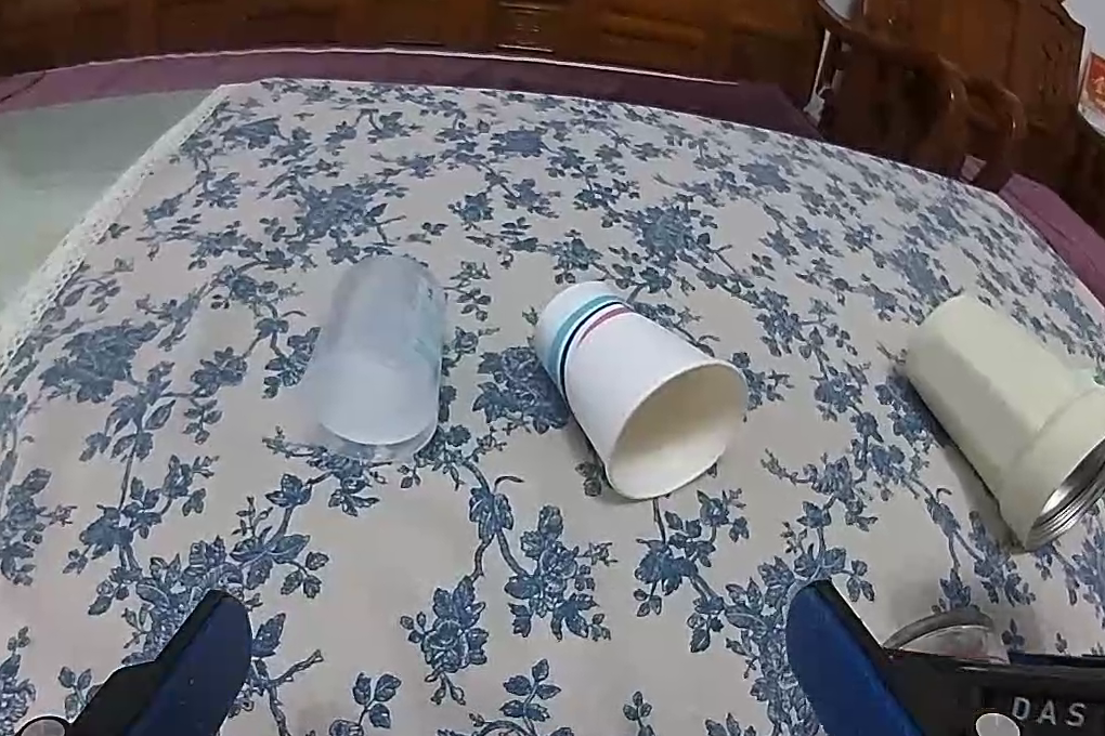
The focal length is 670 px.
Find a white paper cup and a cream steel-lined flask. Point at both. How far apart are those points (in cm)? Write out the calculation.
White paper cup: pixel (648, 390), depth ≈ 24.6 cm
Cream steel-lined flask: pixel (1016, 417), depth ≈ 26.7 cm
Gap across the image ≈ 20.1 cm
Depth gap = 26.7 − 24.6 = 2.1 cm
Straight-line distance = √(gap across the image² + depth gap²) = √(20.1² + 2.1²) = 20.2 cm
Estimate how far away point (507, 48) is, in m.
1.18
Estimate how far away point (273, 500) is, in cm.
26.1
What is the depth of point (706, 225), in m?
0.48
